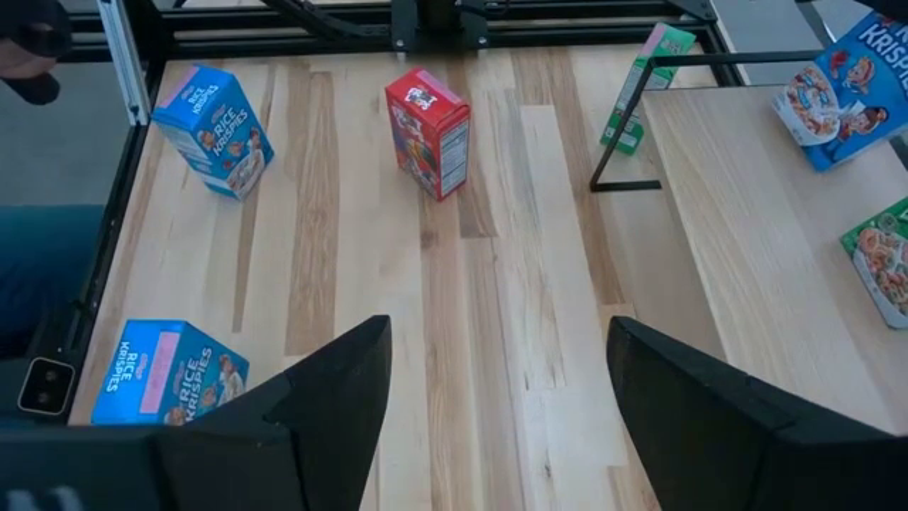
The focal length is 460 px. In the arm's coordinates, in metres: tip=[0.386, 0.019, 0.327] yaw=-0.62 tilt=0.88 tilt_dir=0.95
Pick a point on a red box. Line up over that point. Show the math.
Red box: at (427, 111)
Where the gripper would land: (469, 470)
Error right in the picture: about -0.038 m
Error up in the picture: about 0.284 m
Picture right, in the arm's axes = (cos(yaw), sin(yaw)) = (cos(-0.62), sin(-0.62)) = (0.814, -0.581)
Picture up, in the arm's axes = (-sin(yaw), cos(yaw)) = (0.581, 0.814)
Move = error right * picture right + error up * picture up = -0.038 * (0.814, -0.581) + 0.284 * (0.581, 0.814) = (0.134, 0.253) m
Goal = tip + move = (0.386, 0.019) + (0.134, 0.253) = (0.520, 0.272) m
Distance to move = sqrt(0.134^2 + 0.253^2) = 0.286 m
Already lined up (within 0.02 m)? 0.286 >= 0.02, so no
